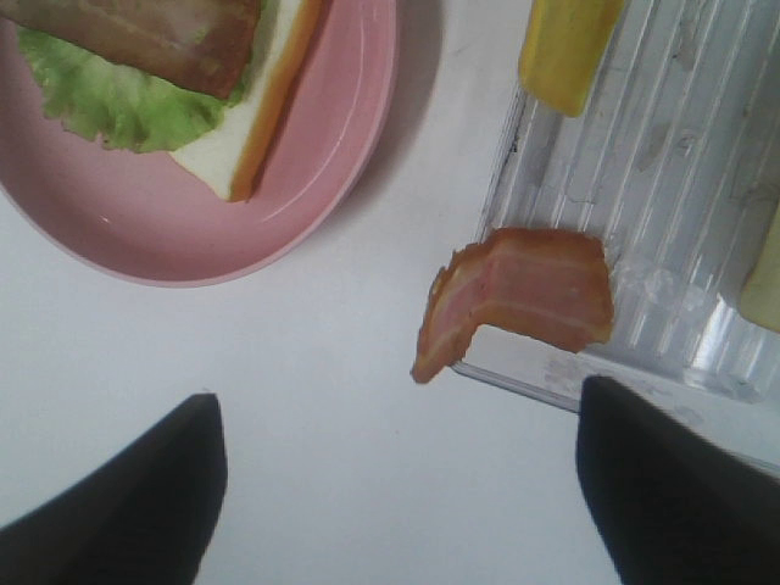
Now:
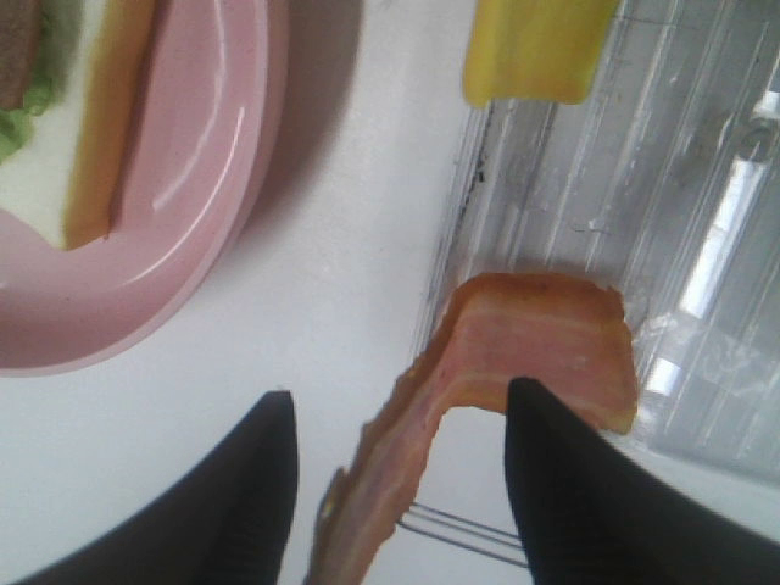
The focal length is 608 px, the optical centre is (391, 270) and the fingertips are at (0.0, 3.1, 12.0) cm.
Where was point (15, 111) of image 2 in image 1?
[221, 102]
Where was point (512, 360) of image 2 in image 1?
[527, 291]
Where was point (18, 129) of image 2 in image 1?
[214, 117]
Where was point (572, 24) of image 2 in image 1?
[571, 64]
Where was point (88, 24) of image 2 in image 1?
[272, 53]
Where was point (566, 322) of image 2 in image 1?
[564, 263]
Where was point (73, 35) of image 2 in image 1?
[262, 59]
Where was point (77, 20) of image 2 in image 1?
[267, 49]
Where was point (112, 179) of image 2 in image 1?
[260, 160]
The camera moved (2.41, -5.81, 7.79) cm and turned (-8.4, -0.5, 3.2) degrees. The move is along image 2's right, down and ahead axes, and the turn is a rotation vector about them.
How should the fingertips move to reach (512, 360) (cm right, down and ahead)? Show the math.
Match in image 1: (527, 291)
Lens distortion: small
Without the rotation = (527, 291) rotated by (8.4, 0.5, -3.2) degrees = (532, 194)
Parallax in y = 194 - 360 = -166 px
Pixels from centre = 194 - 270 = -76 px
Depth = (focal length * move down - pixels from centre * move ahead) / parallax = (608 * (-5.81) - (-76) * 7.79) / (-166) = (-3532.48 - (-592.04)) / (-166) = -2940.44 / (-166) = 17.7 cm
Right of the camera = (x - centre x) * depth / focal length = (512 - 391) * 17.7 / 608 = 3.5 cm
Down from the camera = (y - centre y) * depth / focal length = (360 - 270) * 17.7 / 608 = 2.6 cm
From the fingertips = (right, down, depth) - fingertips = (3.5, 2.6, 17.7) - (0.0, 3.1, 12.0) = (3.5, -0.5, 5.7) cm
If I closed now, would that point be between the fingertips? no
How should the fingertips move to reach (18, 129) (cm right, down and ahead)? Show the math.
Match in image 1: (214, 117)
Lens distortion: small
Without the rotation = (214, 117) rotated by (8.4, 0.5, -3.2) degrees = (200, 29)
Parallax in x = 200 - 18 = 182 px
Pixels from centre = 200 - 391 = -191 px
Depth = (focal length * move right - pixels from centre * move ahead) / parallax = (608 * 2.41 - (-191) * 7.79) / 182 = (1465.28 - (-1487.89)) / 182 = 2953.17 / 182 = 16.2 cm
Right of the camera = (x - centre x) * depth / focal length = (18 - 391) * 16.2 / 608 = -9.9 cm
Down from the camera = (y - centre y) * depth / focal length = (129 - 270) * 16.2 / 608 = -3.8 cm
From the fingertips = (right, down, depth) - fingertips = (-9.9, -3.8, 16.2) - (0.0, 3.1, 12.0) = (-9.9, -6.9, 4.2) cm
If I closed now, would that point be between the fingertips? no
